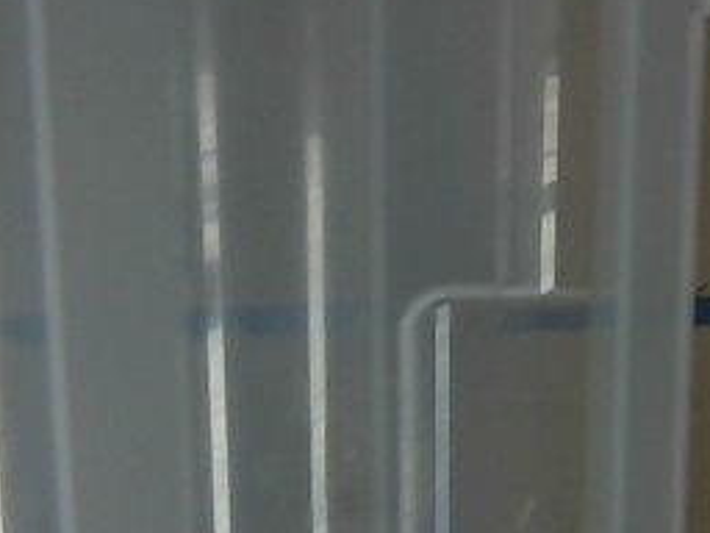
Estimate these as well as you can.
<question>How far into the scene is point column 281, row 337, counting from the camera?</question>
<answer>The depth is 441 mm.</answer>
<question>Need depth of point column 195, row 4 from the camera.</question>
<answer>Somewhere near 424 mm.</answer>
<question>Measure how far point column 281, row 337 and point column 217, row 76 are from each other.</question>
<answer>Approximately 88 mm.</answer>
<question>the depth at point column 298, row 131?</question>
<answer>That's 428 mm.</answer>
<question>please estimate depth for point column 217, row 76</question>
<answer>Approximately 427 mm.</answer>
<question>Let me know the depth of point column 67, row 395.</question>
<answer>450 mm.</answer>
